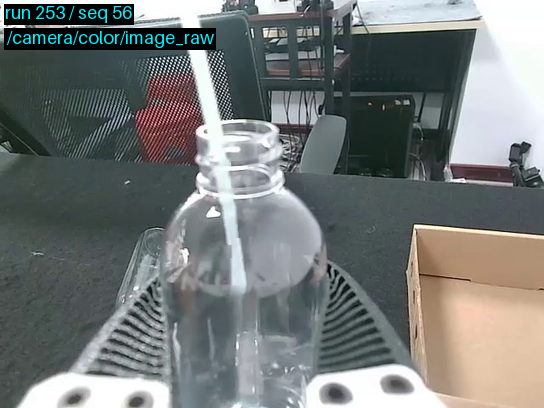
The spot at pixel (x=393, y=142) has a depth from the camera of 1.6 m.
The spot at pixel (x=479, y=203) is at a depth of 0.4 m.
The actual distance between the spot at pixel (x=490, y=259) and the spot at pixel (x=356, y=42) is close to 1.5 m.
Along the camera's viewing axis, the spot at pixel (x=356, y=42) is 1.6 m out.
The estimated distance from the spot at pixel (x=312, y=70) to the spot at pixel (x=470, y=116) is 0.6 m.
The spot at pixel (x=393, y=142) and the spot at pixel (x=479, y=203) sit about 1.3 m from each other.
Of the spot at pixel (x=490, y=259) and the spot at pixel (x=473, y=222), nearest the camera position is the spot at pixel (x=490, y=259).
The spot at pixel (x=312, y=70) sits 1.3 m from the camera.
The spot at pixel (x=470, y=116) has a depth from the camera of 1.5 m.
